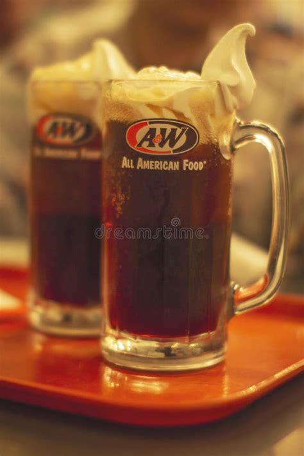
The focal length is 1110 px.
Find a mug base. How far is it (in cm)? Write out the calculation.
Location: (163, 351)
Edge pixels: (101, 350), (224, 353)
Size in pixels = √((224 - 101)² + (353 - 350)²) = 123 px
Actual size ≈ 6.9 cm
Depth = focal length × actual size / size in pixels = 1110 × 6.9 / 123 = 62.3 cm
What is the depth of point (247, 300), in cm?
64.6
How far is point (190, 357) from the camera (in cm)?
62.6
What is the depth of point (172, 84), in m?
0.597
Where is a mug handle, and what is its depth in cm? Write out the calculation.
Location: (278, 217)
Edge pixels: (265, 303), (267, 126)
Size in pixels = √((267 - 265)² + (303 - 126)²) = 177 px
Actual size ≈ 10.1 cm
Depth = focal length × actual size / size in pixels = 1110 × 10.1 / 177 = 63.3 cm
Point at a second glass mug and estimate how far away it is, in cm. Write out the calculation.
Location: (177, 224)
Edge pixels: (172, 370), (179, 83)
Size in pixels = √((179 - 172)² + (370 - 83)²) = 287 px
Actual size ≈ 16.0 cm
Depth = focal length × actual size / size in pixels = 1110 × 16.0 / 287 = 61.9 cm
